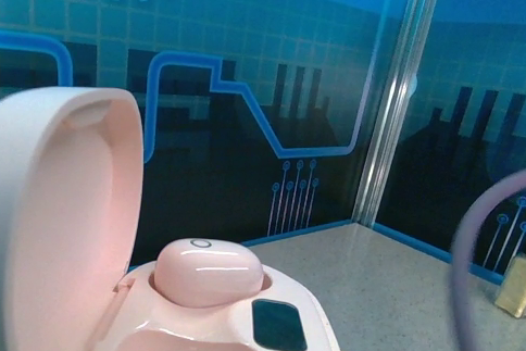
Prompt: Reading the picture as a north-up map, is the lid at (49, 195) further north than the pinkish earbud at (199, 272)?
Response: Yes.

Prompt: If the pinkish earbud at (199, 272) slid into the lid at (49, 195), which way would the lid at (49, 195) get knocked from the camera's view, left or right?
Response: Left.

Prompt: Seen from the camera, in which direction would pushing the lid at (49, 195) sideways first bring it nearer to the pinkish earbud at (199, 272): right or left?
Response: Right.

